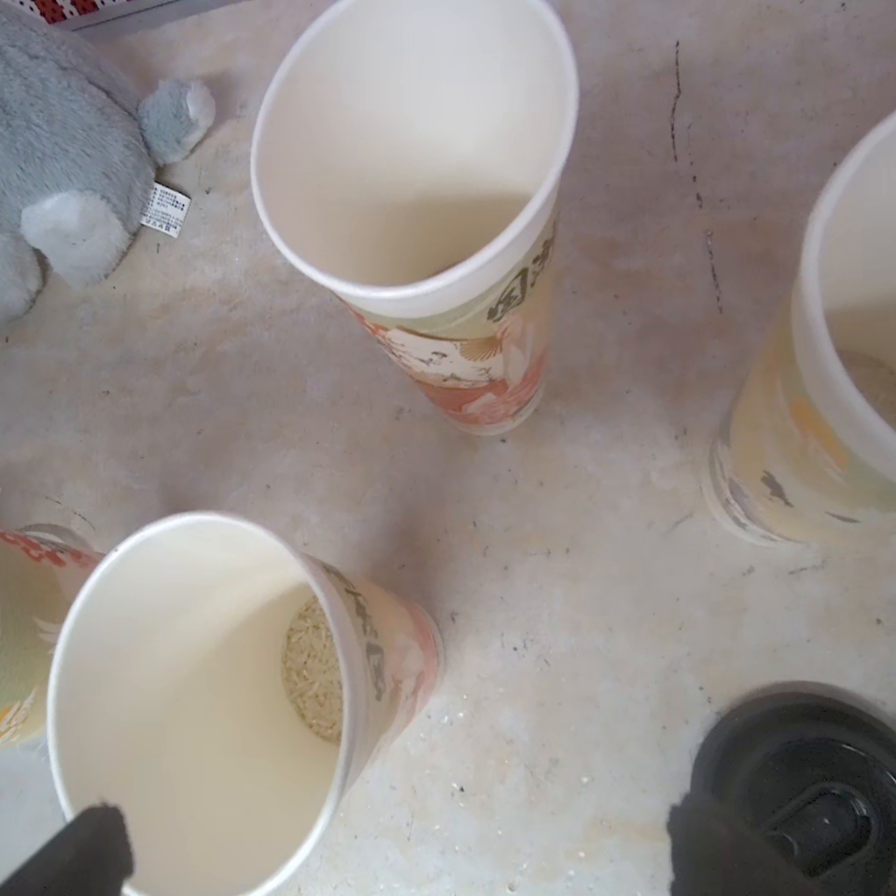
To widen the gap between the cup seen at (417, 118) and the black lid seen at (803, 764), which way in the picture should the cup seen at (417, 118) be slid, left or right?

left

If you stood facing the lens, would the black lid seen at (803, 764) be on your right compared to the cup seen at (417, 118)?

no

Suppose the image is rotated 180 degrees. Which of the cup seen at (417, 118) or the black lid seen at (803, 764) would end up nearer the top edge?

the black lid

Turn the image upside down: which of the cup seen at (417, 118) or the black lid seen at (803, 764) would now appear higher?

the black lid

